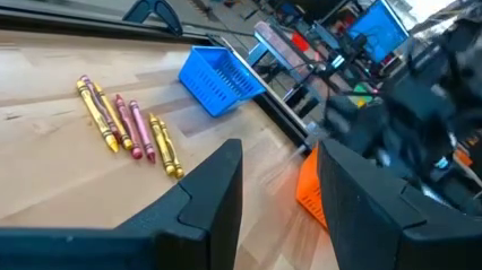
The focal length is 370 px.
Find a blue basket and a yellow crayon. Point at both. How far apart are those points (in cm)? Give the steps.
Blue basket: pixel (215, 76), depth ≈ 54.8 cm
Yellow crayon: pixel (84, 90), depth ≈ 37.6 cm
Gap in the image plane ≈ 12.1 cm
Depth gap = 54.8 - 37.6 = 17.2 cm
Distance = sqrt(gap in the image plane^2 + depth gap^2) = sqrt(12.1^2 + 17.2^2) = 21.0 cm
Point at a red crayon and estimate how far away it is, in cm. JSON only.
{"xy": [137, 153], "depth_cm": 36.8}
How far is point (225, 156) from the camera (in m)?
0.09
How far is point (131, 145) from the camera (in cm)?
36.7
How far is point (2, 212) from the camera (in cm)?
23.5
